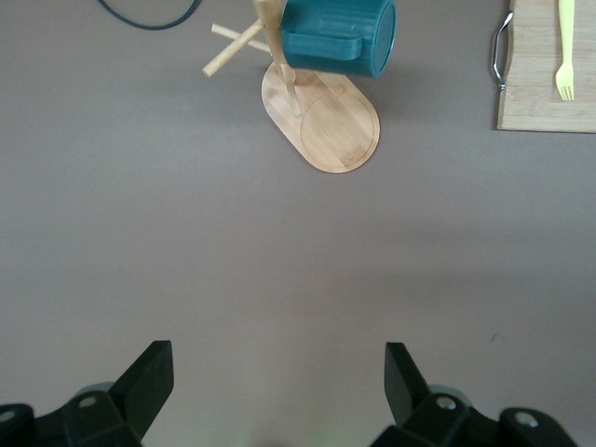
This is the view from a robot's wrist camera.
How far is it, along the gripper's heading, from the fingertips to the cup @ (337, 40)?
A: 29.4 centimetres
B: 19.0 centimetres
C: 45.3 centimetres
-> B
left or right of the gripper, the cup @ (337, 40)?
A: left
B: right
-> B
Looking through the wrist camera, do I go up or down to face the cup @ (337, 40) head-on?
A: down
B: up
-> B
